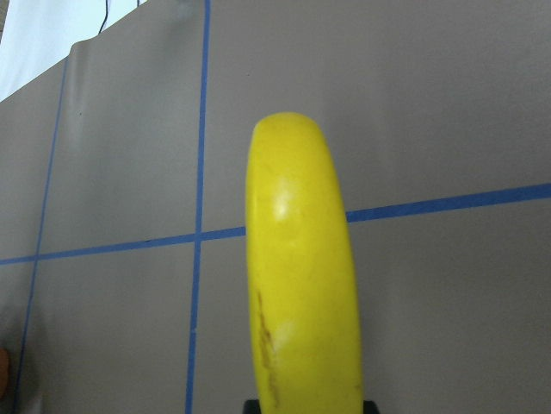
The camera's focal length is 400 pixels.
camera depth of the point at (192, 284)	17.9 inches.
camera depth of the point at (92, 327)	21.7 inches.
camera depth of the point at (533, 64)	11.5 inches.
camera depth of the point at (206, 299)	17.2 inches.
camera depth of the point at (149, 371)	18.4 inches.
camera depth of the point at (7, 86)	50.1 inches.
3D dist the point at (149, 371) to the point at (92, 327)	5.4 inches.
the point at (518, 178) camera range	11.1 inches.
